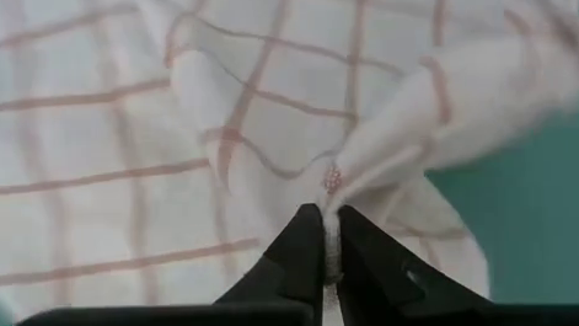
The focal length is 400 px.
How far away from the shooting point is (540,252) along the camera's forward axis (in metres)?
0.255

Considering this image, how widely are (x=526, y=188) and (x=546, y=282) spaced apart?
0.060m

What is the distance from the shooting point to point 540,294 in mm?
251

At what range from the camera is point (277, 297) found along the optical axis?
6.1cm

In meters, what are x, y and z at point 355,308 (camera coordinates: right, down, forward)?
(0.013, 0.029, 0.080)

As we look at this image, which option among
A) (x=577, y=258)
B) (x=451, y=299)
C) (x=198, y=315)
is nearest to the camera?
(x=198, y=315)

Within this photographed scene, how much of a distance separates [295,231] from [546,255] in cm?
23.9

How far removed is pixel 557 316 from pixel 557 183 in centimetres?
27.3

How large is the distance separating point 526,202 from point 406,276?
236 millimetres

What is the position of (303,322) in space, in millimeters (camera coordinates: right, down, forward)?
(1, 14, 36)

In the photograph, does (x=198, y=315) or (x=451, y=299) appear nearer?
(x=198, y=315)

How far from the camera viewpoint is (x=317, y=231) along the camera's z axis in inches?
3.47

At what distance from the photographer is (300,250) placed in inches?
3.06

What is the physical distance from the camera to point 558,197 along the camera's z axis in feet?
0.853

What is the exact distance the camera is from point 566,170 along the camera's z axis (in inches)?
10.30

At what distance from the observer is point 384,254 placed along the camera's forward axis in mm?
76

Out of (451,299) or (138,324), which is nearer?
(138,324)

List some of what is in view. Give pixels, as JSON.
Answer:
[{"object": "towel", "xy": [333, 182]}]
